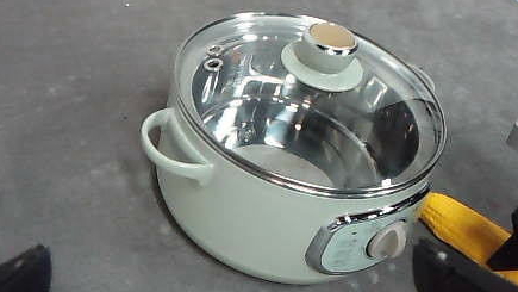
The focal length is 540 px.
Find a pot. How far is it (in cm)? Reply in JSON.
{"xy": [297, 153], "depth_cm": 59.3}
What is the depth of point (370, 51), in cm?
53.3
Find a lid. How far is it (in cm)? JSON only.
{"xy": [304, 129], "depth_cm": 57.6}
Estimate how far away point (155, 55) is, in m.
0.70
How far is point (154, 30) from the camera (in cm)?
73.8
